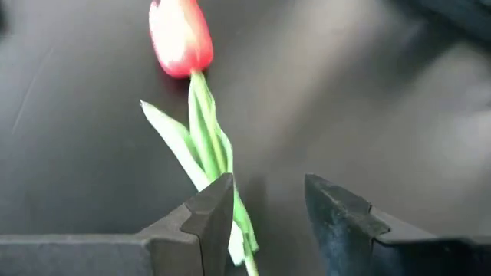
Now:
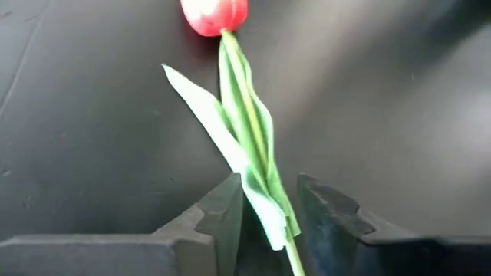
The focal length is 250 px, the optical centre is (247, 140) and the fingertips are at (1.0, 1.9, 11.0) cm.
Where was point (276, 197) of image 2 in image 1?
[236, 216]
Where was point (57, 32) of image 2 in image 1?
[52, 78]
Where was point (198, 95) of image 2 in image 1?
[171, 130]
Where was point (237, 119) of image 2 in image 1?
[202, 149]
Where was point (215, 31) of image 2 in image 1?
[184, 71]
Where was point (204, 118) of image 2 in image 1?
[175, 149]
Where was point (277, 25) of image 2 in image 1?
[246, 63]
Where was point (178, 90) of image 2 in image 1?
[153, 124]
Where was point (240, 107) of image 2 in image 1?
[205, 137]
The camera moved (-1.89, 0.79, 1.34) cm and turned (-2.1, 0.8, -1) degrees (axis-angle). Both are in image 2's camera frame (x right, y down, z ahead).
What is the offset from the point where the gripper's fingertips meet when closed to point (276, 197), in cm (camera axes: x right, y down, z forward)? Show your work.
Same point in image 1: (236, 216)
Lens distortion: small
With the camera's turn undone = (236, 216) rotated by (2.1, -0.8, 1) degrees = (231, 206)
Shift in x = 231 - 276 = -45 px
Pixels from centre = 231 - 247 = -16 px
Depth = (focal length × move right - pixels from centre × move ahead) / shift = (250 × (-1.89) - (-16) × 1.34) / (-45) = (-472.5 - (-21.44)) / (-45) = -451.06 / (-45) = 10.0 cm
Right of the camera = (x - centre x) × depth / focal length = (276 - 247) × 10.0 / 250 = 1.2 cm
Down from the camera = (y - centre y) × depth / focal length = (197 - 140) × 10.0 / 250 = 2.3 cm
From the fingertips = (right, down, depth) - fingertips = (1.2, 2.3, 10.0) - (1.0, 1.9, 11.0) = (0.2, 0.4, -1.0) cm
Would the fingertips close on that exact spot? yes
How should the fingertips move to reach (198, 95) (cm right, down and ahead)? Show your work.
Same point in image 1: (171, 130)
Lens distortion: small
With the camera's turn undone = (171, 130) rotated by (2.1, -0.8, 1) degrees = (167, 119)
Shift in x = 167 - 198 = -31 px
Pixels from centre = 167 - 247 = -80 px
Depth = (focal length × move right - pixels from centre × move ahead) / shift = (250 × (-1.89) - (-80) × 1.34) / (-31) = (-472.5 - (-107.2)) / (-31) = -365.3 / (-31) = 11.8 cm
Right of the camera = (x - centre x) × depth / focal length = (198 - 247) × 11.8 / 250 = -2.3 cm
Down from the camera = (y - centre y) × depth / focal length = (95 - 140) × 11.8 / 250 = -2.1 cm
From the fingertips = (right, down, depth) - fingertips = (-2.3, -2.1, 11.8) - (1.0, 1.9, 11.0) = (-3.3, -4.0, 0.8) cm
Would the fingertips close on that exact spot? no
